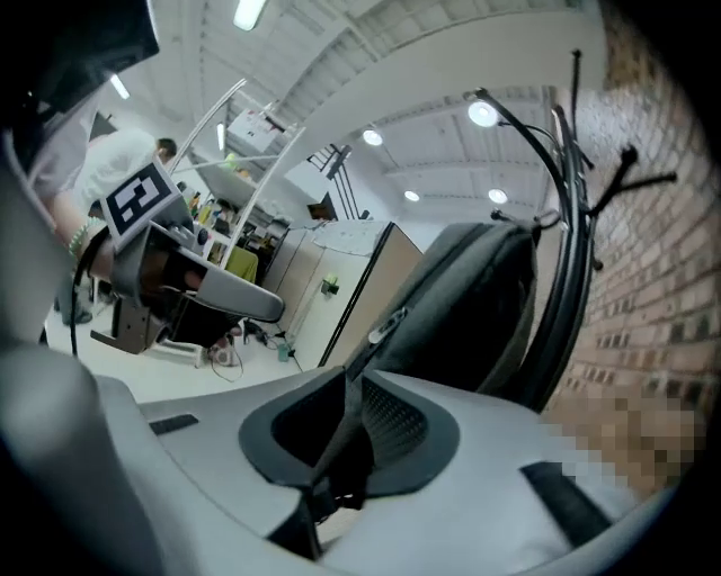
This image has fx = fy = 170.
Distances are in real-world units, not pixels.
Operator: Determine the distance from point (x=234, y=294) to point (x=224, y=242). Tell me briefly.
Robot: Looks like 1.09 meters.
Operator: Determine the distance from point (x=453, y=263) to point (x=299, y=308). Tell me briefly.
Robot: Looks like 2.07 meters.
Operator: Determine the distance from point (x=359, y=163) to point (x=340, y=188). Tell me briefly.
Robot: Looks like 1.31 meters.
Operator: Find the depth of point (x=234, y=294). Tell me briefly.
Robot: Looks like 0.12 meters.
